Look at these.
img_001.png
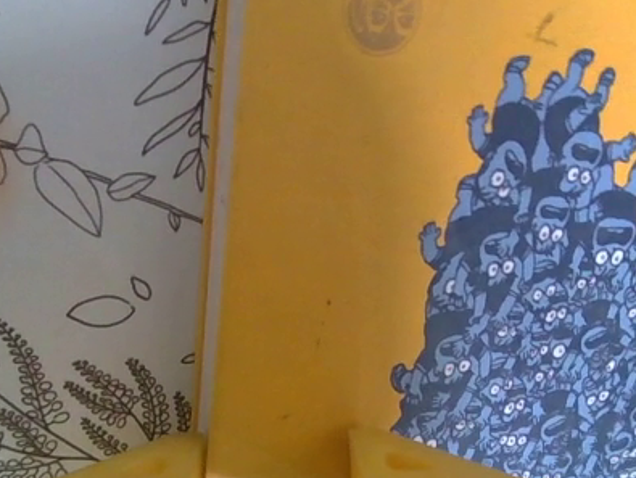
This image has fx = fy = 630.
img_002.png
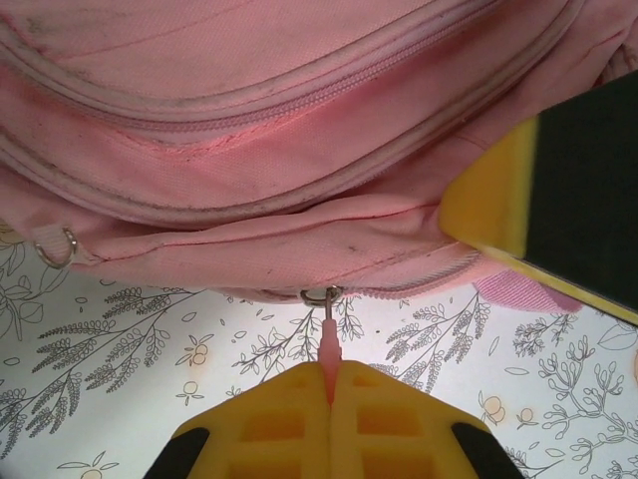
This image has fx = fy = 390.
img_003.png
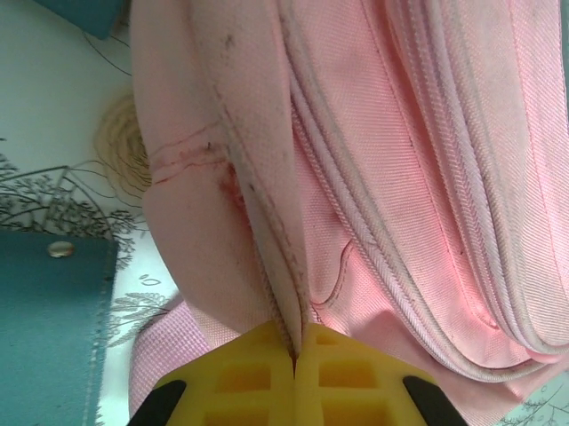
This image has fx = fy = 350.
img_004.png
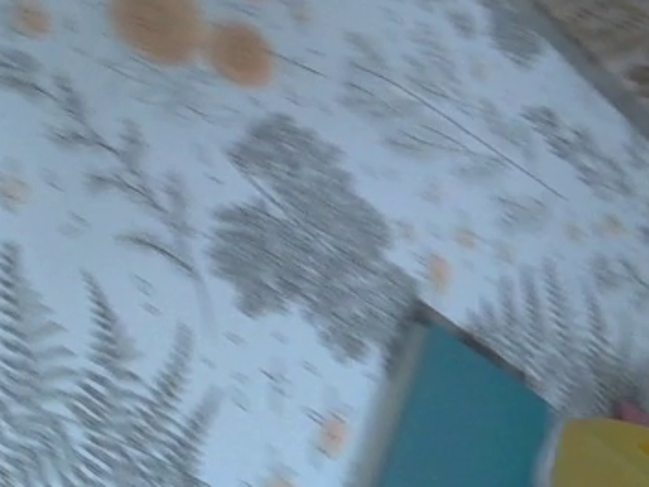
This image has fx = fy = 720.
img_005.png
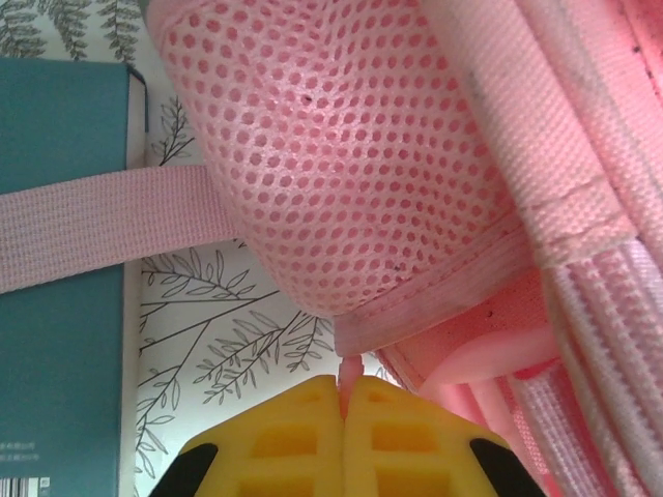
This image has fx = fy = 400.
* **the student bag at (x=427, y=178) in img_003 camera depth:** 11.2 cm
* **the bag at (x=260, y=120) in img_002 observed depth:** 12.6 cm
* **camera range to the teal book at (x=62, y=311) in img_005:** 10.7 cm
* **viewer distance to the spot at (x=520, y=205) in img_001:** 8.9 cm
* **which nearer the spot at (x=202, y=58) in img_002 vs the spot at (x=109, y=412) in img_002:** the spot at (x=202, y=58) in img_002
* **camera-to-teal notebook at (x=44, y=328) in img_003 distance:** 10.0 cm
